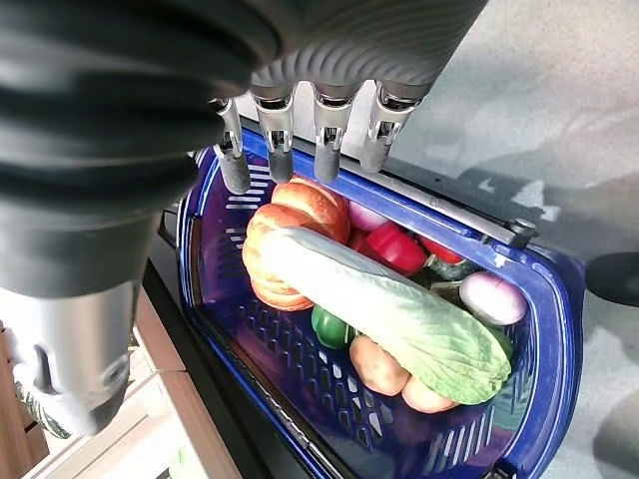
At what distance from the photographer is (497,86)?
0.556m

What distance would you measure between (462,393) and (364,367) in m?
0.122

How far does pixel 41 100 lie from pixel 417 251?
421 millimetres

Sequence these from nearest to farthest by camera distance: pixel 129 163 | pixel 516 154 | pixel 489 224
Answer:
pixel 129 163 < pixel 489 224 < pixel 516 154

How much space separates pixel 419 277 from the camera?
44.3cm

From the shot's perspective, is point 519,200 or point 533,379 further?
point 519,200

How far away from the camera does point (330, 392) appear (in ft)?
1.453

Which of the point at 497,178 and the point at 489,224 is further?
the point at 497,178

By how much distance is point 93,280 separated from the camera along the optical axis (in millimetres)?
56

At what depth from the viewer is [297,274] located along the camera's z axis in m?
0.382

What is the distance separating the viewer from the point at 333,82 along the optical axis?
0.301ft

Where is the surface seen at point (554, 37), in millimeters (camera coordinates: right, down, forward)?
(402, -349, 503)

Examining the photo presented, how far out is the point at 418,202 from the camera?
26.4 centimetres

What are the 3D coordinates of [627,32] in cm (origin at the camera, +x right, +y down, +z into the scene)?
(47.6, -32.8, 44.9)

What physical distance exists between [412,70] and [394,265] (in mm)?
344

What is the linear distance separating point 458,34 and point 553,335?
9.56 inches

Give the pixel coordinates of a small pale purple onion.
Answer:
(491, 296)

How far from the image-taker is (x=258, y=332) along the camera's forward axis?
0.510 metres
